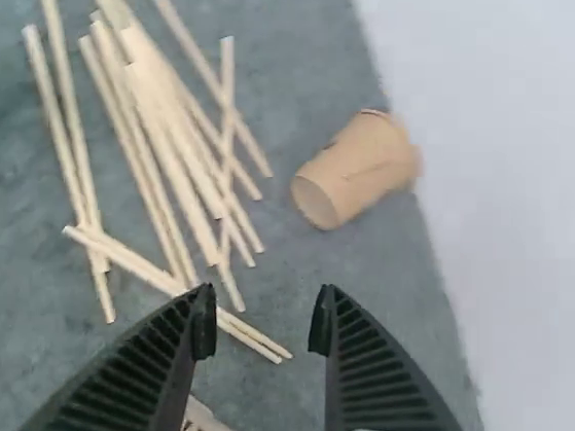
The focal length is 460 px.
How wide do my fingers need to spread to hold the paper cup? Give it in inches. approx. 2.4 inches
What is the longest dimension of the paper cup? Give it in inches. approx. 4.1 inches
Tell me the distance from the camera to the wooden chopsticks. Give it in inches. approx. 12.8 inches
Using depth, how far is the paper cup near (355,170) from the wooden chopsticks near (158,133)? Give it in inches. approx. 5.9 inches
How far does the paper cup lie from the point of view of this shot? Give it in inches. approx. 14.0 inches
